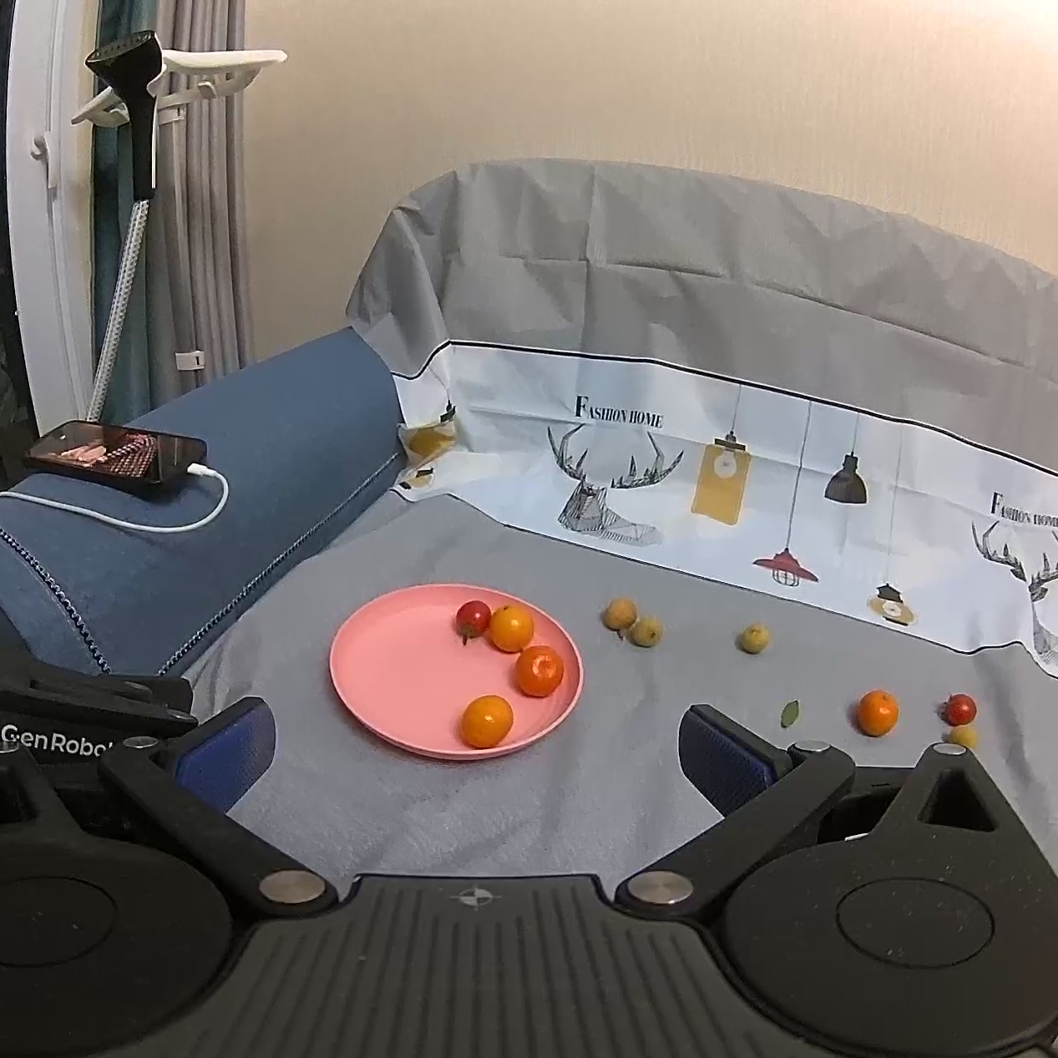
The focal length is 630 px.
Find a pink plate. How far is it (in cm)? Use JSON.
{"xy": [400, 685], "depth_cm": 48.7}
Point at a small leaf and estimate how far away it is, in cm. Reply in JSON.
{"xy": [788, 713], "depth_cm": 47.7}
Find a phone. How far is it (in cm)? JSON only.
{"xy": [116, 459], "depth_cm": 43.3}
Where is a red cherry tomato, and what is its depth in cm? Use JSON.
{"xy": [473, 618], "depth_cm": 53.8}
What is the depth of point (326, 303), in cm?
108.3
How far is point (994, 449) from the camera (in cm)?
62.3
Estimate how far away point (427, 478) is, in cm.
79.3
